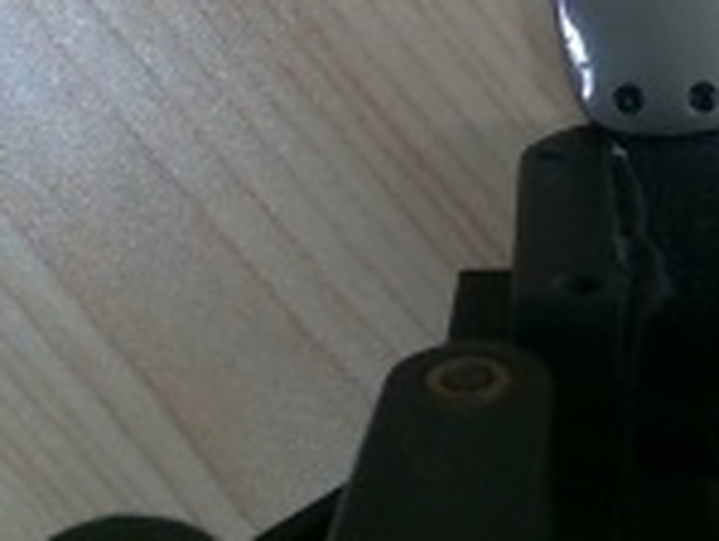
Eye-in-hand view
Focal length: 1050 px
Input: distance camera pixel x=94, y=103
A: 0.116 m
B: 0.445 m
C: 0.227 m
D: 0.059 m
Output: A
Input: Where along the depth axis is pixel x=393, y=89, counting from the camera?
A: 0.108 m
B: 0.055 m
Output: A
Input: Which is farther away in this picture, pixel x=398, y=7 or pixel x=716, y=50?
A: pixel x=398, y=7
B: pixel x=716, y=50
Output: A
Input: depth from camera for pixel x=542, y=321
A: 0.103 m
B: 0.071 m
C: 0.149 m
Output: B
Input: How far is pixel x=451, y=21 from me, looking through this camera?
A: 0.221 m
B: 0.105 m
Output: B
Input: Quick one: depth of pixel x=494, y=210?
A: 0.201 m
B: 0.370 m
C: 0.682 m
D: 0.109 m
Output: D
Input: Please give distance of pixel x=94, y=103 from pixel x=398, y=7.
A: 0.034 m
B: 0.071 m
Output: A
